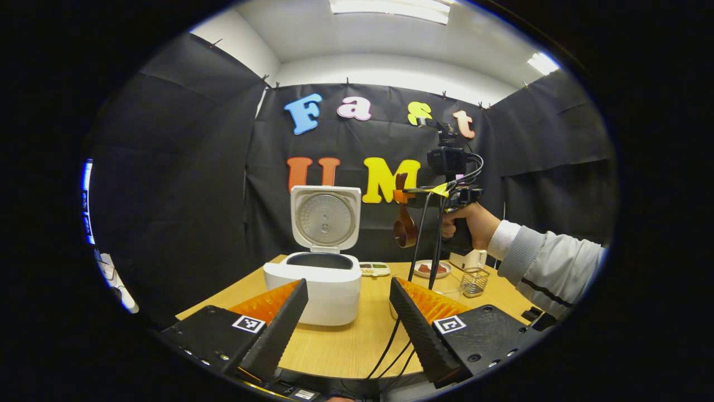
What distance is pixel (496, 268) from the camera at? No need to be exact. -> about 899 mm
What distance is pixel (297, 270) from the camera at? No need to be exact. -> about 332 mm
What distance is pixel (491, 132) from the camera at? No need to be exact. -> about 962 mm
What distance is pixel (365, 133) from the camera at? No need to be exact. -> about 1003 mm
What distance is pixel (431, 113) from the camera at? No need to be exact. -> about 1044 mm
